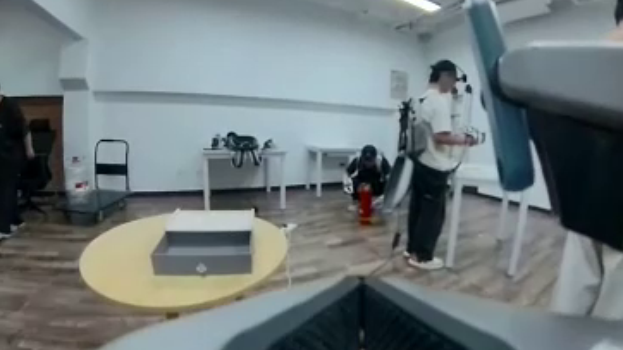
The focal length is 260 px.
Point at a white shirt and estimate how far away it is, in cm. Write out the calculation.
Location: (434, 109)
Opposite edges: (436, 90), (439, 169)
Size in pixels = √((439 − 436)² + (169 − 90)²) = 79 px
Actual size ≈ 53.3 cm
Distance = focal length × actual size / size in pixels = 260 × 53.3 / 79 = 175.4 cm
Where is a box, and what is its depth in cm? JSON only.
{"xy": [200, 243], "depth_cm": 58.2}
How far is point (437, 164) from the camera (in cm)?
167.0
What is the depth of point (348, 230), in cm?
238.6
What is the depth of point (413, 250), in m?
1.74
